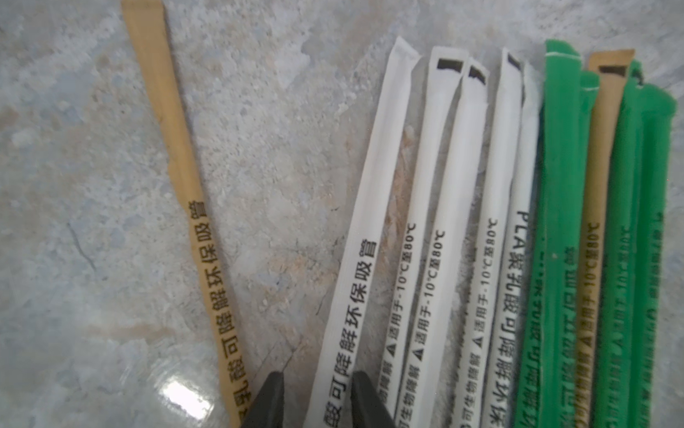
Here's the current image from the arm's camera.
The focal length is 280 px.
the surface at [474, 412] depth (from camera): 10.0 cm
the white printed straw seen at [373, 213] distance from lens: 10.9 cm
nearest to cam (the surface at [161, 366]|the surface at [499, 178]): the surface at [161, 366]
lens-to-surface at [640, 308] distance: 11.9 cm
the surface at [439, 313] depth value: 10.4 cm
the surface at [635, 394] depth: 11.3 cm
